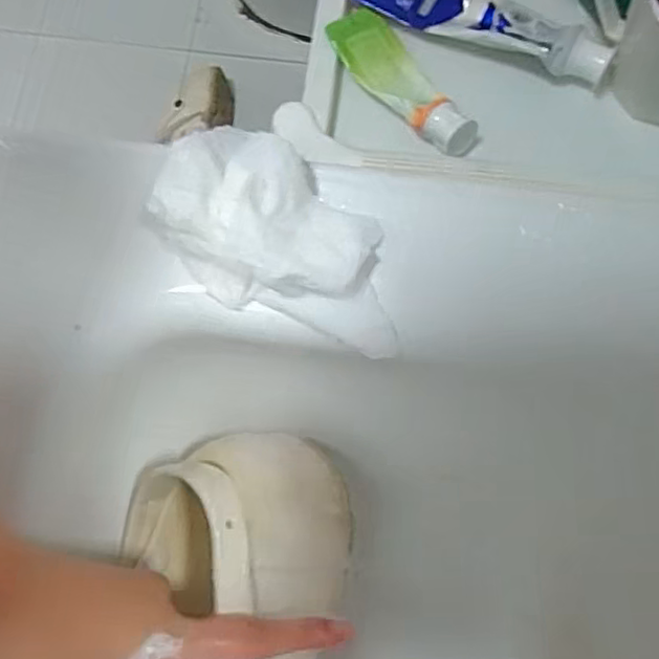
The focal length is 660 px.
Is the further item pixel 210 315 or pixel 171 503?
pixel 171 503

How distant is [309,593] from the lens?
0.327 m

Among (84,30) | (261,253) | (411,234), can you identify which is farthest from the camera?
(84,30)

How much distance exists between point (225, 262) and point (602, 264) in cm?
18.6

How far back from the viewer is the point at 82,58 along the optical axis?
1322 mm

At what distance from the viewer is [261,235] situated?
11.35 inches

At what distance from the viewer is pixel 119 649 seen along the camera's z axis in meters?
0.275

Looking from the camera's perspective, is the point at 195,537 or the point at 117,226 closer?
the point at 117,226

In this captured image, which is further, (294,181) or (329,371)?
(329,371)

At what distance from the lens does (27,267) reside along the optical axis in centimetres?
32.2

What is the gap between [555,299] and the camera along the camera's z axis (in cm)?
32.6

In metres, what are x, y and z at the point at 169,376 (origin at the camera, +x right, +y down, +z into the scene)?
(-0.081, 0.023, 0.346)

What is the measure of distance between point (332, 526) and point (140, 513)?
0.331 ft

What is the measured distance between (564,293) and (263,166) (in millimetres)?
162

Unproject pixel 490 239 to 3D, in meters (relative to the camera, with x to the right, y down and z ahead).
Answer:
(0.080, -0.045, 0.320)

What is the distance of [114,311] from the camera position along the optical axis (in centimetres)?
32.7

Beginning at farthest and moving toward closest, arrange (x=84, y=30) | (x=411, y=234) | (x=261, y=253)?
(x=84, y=30)
(x=411, y=234)
(x=261, y=253)

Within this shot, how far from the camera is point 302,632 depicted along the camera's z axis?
0.985 feet

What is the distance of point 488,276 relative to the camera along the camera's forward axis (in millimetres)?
326

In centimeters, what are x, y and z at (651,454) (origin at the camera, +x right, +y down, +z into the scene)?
(15.6, 6.1, 31.4)

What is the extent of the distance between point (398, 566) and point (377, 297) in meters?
0.185

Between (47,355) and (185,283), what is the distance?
7.3 centimetres

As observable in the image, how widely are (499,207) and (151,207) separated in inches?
6.44
